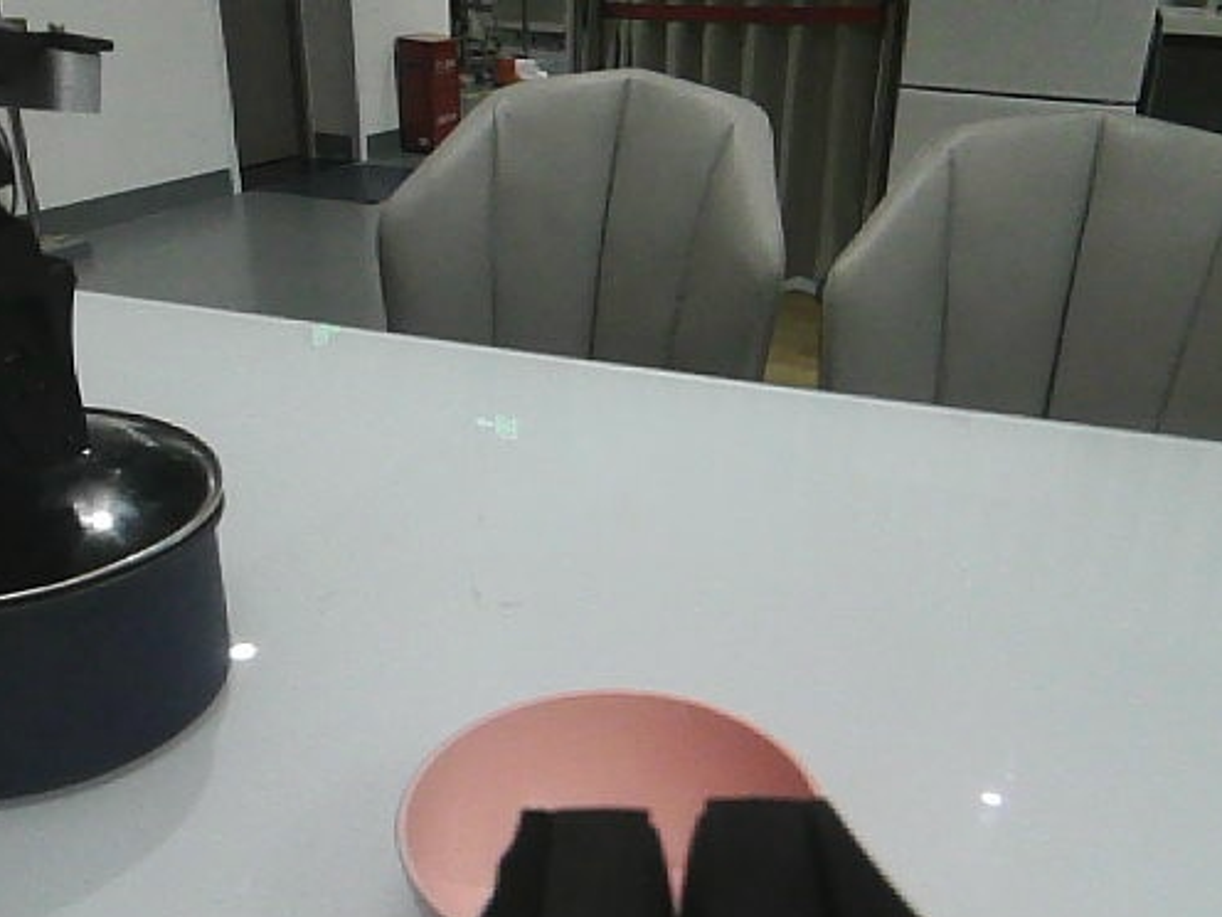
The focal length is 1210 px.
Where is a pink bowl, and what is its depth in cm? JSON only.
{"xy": [585, 790], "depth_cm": 44.3}
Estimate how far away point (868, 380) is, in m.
1.259
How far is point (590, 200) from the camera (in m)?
1.415
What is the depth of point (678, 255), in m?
1.368
